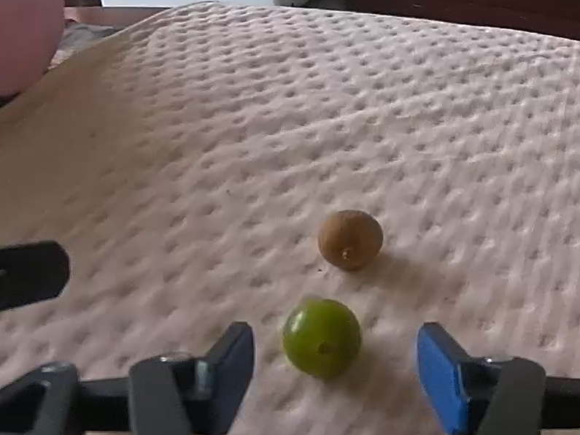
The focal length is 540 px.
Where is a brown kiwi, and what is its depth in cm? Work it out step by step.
Position in the image: (349, 239)
Edges: (328, 217), (372, 261)
Size in pixels = sqrt((372 - 328)^2 + (261 - 217)^2) = 62 px
Physical size ≈ 2.5 cm
Distance = focal length * physical size / size in pixels = 540 * 2.5 / 62 = 21.8 cm
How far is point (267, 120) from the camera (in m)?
0.324
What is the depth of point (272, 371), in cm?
18.6
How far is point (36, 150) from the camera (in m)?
0.317
